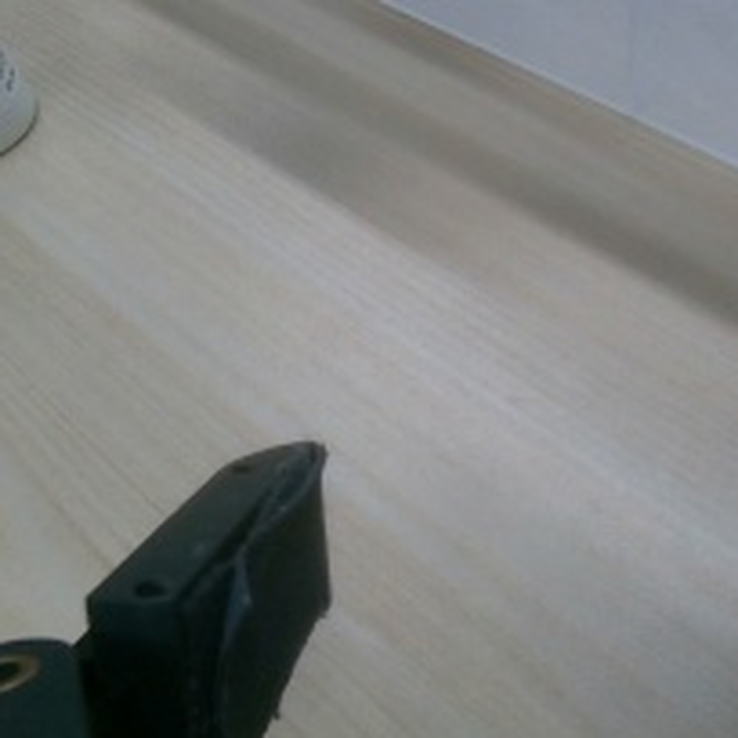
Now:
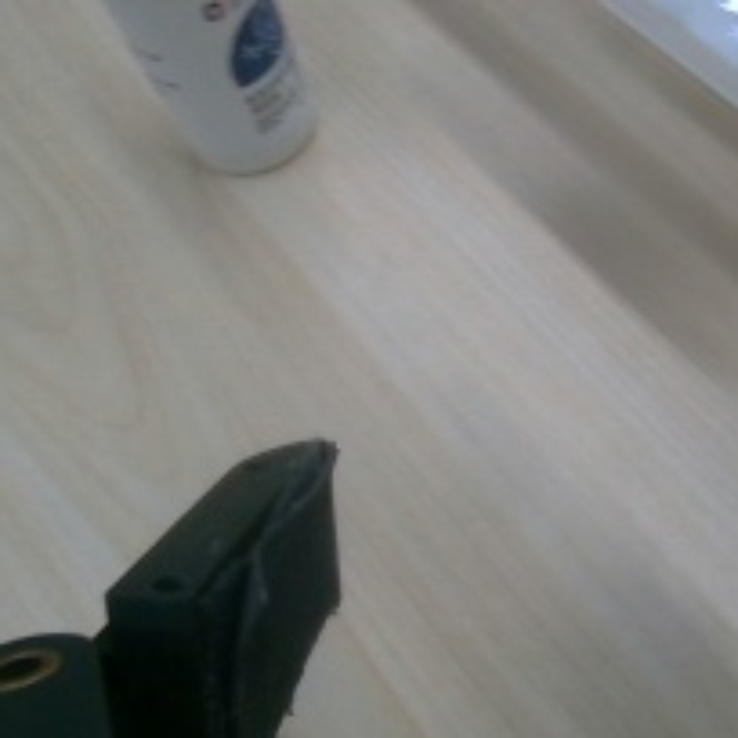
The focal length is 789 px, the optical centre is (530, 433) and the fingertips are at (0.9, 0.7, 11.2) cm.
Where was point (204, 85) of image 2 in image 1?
out of view
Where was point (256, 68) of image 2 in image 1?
out of view
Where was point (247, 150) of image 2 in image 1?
out of view
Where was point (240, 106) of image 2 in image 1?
out of view
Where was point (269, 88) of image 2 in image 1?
out of view
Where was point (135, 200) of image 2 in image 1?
out of view
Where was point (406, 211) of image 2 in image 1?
[129, 167]
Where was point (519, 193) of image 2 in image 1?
[234, 133]
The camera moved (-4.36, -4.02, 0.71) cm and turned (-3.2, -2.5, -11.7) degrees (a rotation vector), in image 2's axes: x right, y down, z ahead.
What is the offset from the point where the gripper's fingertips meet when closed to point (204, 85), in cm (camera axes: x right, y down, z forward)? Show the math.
In image 1: out of view, so can't triangulate
Depth ≈ 15.7 cm
Right of the camera = (x − centre x) × depth / focal length = (204 − 530) × 15.7 / 789 = -6.5 cm
Down from the camera = (y − centre y) × depth / focal length = (85 − 433) × 15.7 / 789 = -6.9 cm
Offset = (right, down, depth) − fingertips = (-6.5, -6.9, 15.7) − (0.9, 0.7, 11.2) = (-7.4, -7.6, 4.5) cm
If I closed now, would that point be between the fingertips? no
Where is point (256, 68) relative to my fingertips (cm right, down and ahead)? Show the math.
In image 1: out of view, so can't triangulate
Depth ≈ 15.9 cm
Right of the camera = (x − centre x) × depth / focal length = (256 − 530) × 15.9 / 789 = -5.5 cm
Down from the camera = (y − centre y) × depth / focal length = (68 − 433) × 15.9 / 789 = -7.4 cm
Offset = (right, down, depth) − fingertips = (-5.5, -7.4, 15.9) − (0.9, 0.7, 11.2) = (-6.4, -8.1, 4.7) cm
If I closed now, would that point be between the fingertips? no
